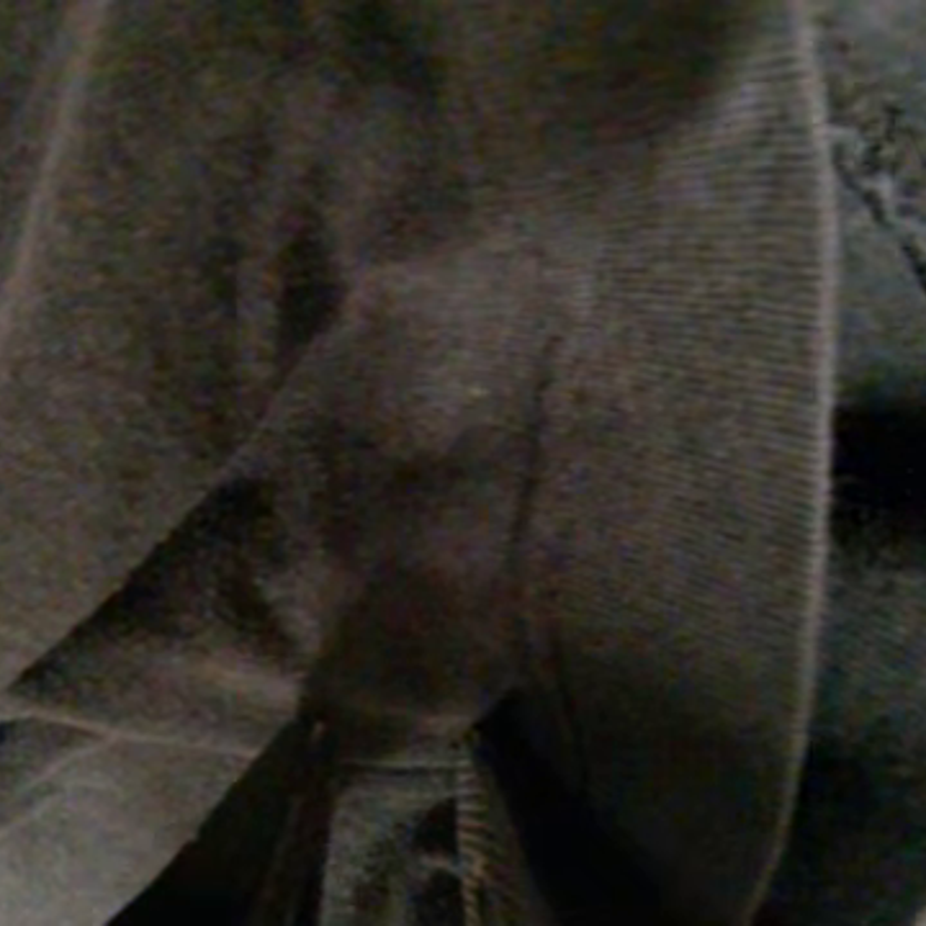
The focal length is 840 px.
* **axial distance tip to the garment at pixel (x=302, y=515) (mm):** 16
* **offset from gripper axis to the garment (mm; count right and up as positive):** [-11, 24]
